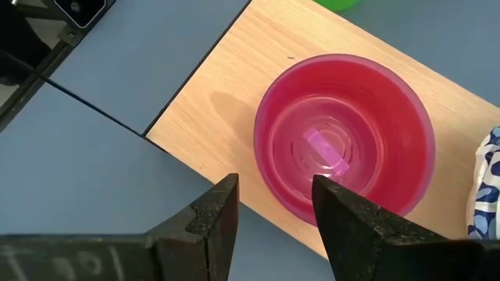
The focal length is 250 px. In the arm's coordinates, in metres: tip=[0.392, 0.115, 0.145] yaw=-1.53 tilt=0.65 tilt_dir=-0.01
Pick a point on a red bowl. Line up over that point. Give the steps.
Red bowl: pixel (344, 128)
Going straight down, the gripper lands at: (260, 198)
Gap right in the image ≈ 0.067 m
Gap up in the image ≈ 0.055 m
Image right, in the arm's axes = (cos(yaw), sin(yaw)) = (cos(-1.53), sin(-1.53)) = (0.041, -0.999)
Image up, in the arm's axes = (-sin(yaw), cos(yaw)) = (0.999, 0.041)
Move = gap right × image right + gap up × image up = 0.067 × (0.041, -0.999) + 0.055 × (0.999, 0.041) = (0.058, -0.065) m
Goal = tip + move = (0.392, 0.115) + (0.058, -0.065) = (0.450, 0.050) m
Distance to move = √(0.058² + (-0.065)²) = 0.087 m
Lined up before moving (within 0.02 m)? 0.087 ≥ 0.02, so no
